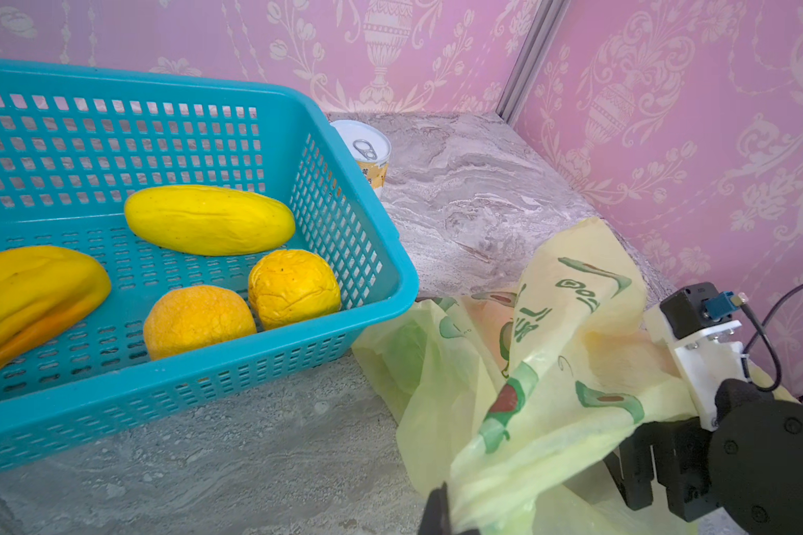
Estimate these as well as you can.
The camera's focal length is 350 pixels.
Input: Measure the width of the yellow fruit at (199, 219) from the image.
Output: 56 mm
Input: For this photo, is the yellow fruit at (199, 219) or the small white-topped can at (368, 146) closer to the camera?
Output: the yellow fruit
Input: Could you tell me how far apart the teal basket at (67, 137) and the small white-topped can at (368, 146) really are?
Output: 250 mm
